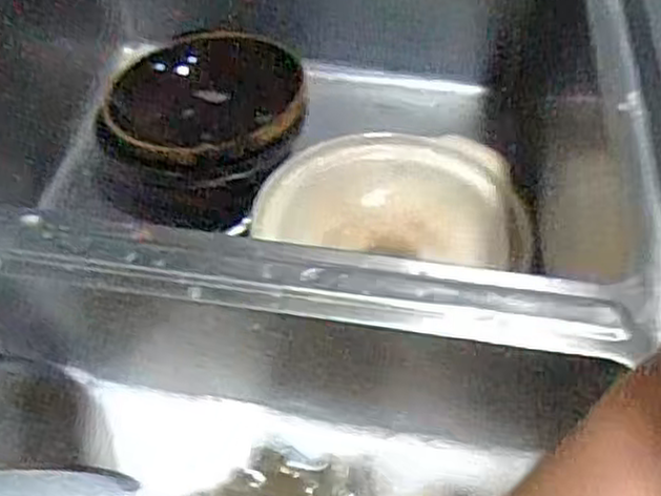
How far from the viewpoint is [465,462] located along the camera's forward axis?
1.691 feet

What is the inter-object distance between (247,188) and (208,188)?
0.039 m

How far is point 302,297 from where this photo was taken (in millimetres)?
435

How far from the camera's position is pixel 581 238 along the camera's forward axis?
0.781 m

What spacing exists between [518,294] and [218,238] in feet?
0.579

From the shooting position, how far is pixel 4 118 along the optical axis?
740mm

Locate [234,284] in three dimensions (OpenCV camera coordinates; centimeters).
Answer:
(-5.4, 2.1, 43.8)

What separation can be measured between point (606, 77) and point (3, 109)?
671mm

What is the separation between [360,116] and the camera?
38.21 inches

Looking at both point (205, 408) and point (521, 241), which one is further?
point (521, 241)

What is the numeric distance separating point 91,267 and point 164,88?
0.431 metres

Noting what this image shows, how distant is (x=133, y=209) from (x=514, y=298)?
0.460m

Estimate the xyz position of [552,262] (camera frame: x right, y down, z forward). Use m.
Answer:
(0.221, 0.014, 0.787)

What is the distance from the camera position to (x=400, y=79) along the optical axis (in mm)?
955

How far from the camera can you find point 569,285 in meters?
0.452

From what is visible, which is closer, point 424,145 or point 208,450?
point 208,450

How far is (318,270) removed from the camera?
0.447 m

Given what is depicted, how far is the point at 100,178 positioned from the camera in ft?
2.542

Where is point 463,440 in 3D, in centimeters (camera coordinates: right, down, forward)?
(8.8, 12.7, 51.7)

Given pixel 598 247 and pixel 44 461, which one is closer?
pixel 44 461

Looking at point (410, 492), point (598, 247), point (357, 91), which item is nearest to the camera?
point (410, 492)

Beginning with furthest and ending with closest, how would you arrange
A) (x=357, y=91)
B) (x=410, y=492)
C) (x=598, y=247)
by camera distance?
(x=357, y=91)
(x=598, y=247)
(x=410, y=492)

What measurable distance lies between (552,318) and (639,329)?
0.048m
